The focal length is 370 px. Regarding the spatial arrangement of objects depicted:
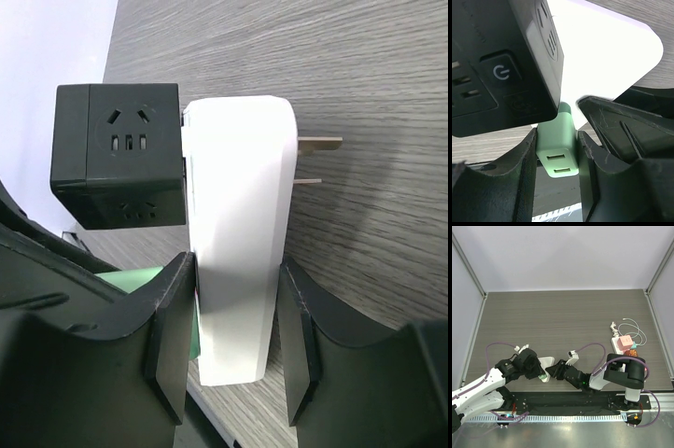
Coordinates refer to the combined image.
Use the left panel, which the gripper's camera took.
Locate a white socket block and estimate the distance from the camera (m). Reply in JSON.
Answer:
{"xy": [235, 252], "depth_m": 0.124}

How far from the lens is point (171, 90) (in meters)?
0.14

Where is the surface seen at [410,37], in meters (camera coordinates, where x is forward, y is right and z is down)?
(0.137, 0.072, -0.072)

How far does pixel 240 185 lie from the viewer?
4.31 inches

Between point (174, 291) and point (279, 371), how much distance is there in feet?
0.32

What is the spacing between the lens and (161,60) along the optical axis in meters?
0.35

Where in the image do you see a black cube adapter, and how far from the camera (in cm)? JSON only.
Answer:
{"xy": [117, 154], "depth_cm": 13.0}

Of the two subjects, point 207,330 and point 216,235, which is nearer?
point 216,235

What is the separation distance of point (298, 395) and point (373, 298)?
0.06 meters

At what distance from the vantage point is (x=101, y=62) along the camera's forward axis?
21.59 inches

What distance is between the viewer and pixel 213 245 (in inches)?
4.82

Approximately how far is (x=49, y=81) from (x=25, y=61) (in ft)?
0.12

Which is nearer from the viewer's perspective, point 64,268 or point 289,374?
point 289,374

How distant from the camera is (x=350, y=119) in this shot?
0.16 metres

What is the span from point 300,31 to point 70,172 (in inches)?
5.53

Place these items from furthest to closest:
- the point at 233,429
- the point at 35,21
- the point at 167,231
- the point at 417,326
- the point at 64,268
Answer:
the point at 35,21 → the point at 167,231 → the point at 233,429 → the point at 64,268 → the point at 417,326

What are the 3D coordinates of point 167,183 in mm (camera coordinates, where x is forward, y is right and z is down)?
(131, -20, -14)

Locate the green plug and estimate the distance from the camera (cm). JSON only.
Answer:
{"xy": [135, 279], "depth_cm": 15.9}

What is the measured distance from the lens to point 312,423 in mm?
80

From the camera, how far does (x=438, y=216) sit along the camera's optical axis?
0.396ft
